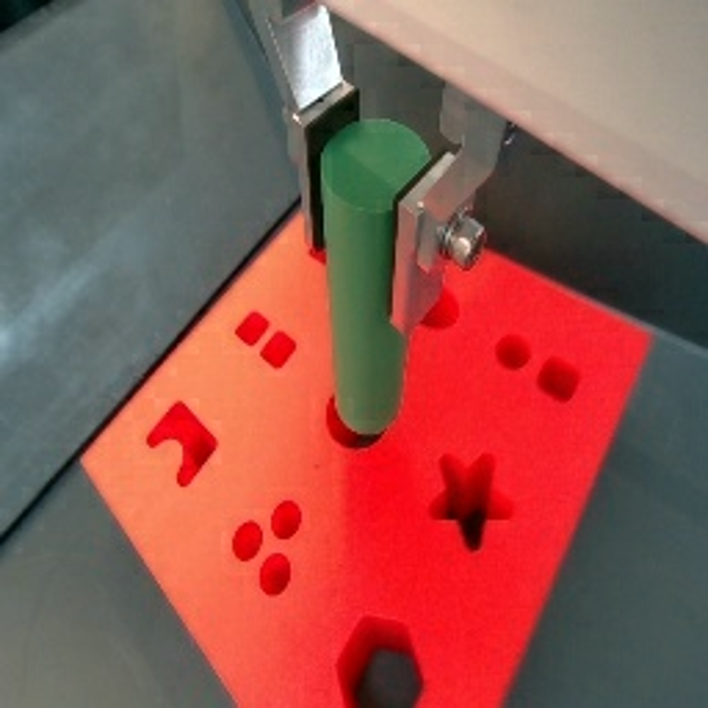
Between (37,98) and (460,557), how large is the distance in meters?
0.379

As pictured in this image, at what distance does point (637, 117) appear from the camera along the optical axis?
6.1 cm

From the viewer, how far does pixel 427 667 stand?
0.168 m

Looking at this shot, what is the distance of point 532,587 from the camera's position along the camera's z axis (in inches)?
6.89

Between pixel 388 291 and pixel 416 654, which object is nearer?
pixel 388 291

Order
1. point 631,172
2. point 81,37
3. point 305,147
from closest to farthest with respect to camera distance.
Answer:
point 631,172, point 305,147, point 81,37

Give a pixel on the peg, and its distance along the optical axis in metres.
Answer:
(360, 291), 0.132 metres

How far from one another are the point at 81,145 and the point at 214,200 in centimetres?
10.3

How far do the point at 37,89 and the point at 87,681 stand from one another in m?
0.313

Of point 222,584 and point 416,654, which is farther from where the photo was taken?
point 222,584

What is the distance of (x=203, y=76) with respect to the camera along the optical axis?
0.385 meters

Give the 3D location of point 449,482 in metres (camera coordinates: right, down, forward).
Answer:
(0.051, 0.048, 0.214)

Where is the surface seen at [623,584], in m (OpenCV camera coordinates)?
(0.139, 0.087, 0.213)

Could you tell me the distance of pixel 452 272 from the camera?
0.264m

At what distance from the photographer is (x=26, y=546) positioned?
278 millimetres

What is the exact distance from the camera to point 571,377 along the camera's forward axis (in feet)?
0.728

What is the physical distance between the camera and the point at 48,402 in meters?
0.301

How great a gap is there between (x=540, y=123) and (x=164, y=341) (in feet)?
1.060
